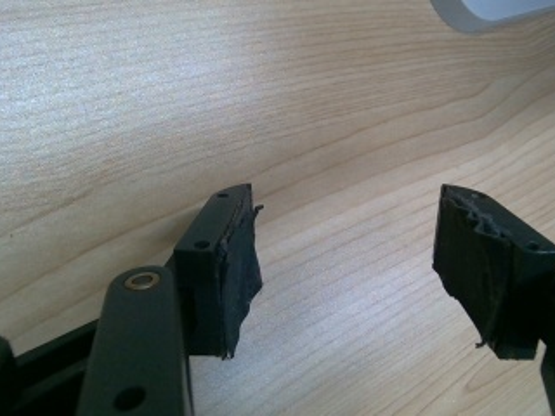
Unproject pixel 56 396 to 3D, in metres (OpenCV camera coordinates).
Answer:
(-0.034, 0.029, 0.061)

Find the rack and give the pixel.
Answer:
(495, 9)

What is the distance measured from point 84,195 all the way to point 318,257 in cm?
7.3

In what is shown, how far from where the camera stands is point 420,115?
0.143 m

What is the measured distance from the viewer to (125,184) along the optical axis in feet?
0.346

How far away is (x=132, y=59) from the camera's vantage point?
0.341 ft

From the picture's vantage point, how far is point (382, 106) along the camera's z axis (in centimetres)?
13.5

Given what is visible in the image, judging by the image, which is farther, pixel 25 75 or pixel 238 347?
pixel 238 347

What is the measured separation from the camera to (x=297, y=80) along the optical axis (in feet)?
0.401

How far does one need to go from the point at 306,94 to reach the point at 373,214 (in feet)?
0.163

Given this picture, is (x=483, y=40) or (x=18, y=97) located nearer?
(x=18, y=97)

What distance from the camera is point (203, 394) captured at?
117mm

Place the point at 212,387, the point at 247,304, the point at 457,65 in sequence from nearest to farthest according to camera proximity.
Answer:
the point at 247,304, the point at 212,387, the point at 457,65

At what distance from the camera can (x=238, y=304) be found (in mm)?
84

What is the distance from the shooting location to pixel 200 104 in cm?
11.1

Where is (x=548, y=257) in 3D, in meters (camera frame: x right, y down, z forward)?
(0.051, 0.009, 0.066)

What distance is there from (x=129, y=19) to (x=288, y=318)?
0.330 ft

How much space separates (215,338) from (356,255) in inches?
2.90
